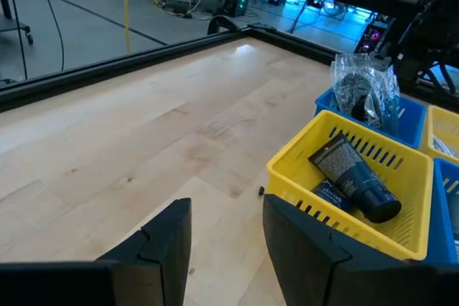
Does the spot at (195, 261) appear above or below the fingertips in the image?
Below.
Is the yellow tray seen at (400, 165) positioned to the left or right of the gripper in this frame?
Right.
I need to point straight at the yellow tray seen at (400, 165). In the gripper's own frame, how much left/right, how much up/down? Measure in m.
Right: 0.191 metres and down: 0.048 metres.
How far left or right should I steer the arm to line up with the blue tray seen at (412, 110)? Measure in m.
Right: 0.285 metres.
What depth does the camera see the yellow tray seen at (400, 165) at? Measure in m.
0.275 metres.
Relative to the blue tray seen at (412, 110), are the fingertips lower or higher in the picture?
Lower.
